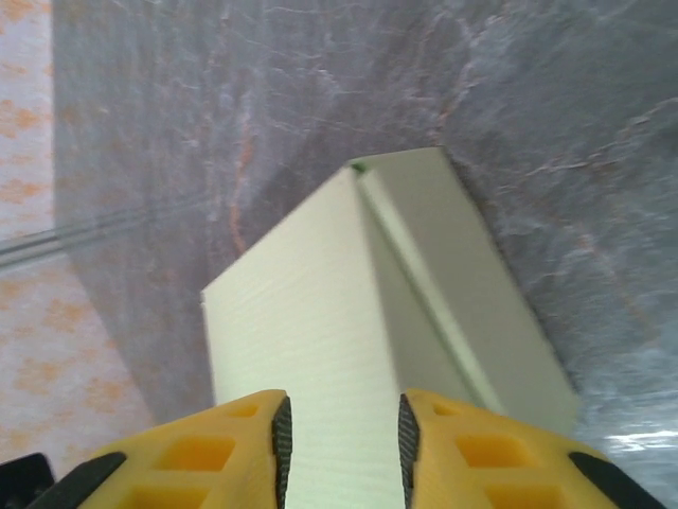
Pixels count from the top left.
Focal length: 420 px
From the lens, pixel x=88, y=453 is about 23.2 in away.
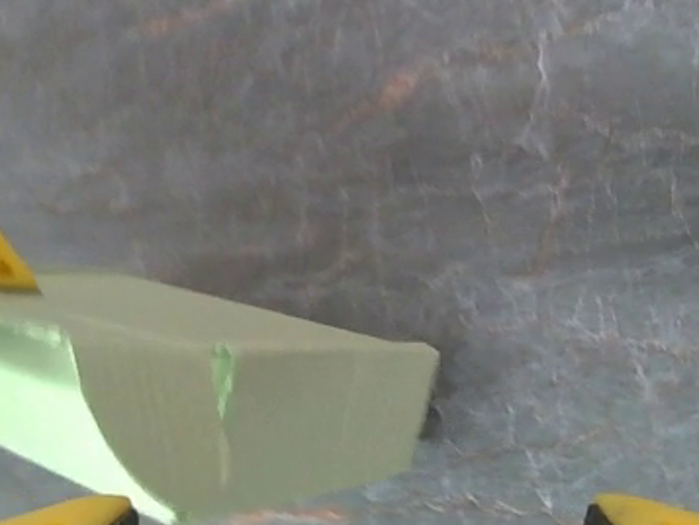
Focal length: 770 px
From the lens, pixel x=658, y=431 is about 9.0 in away.
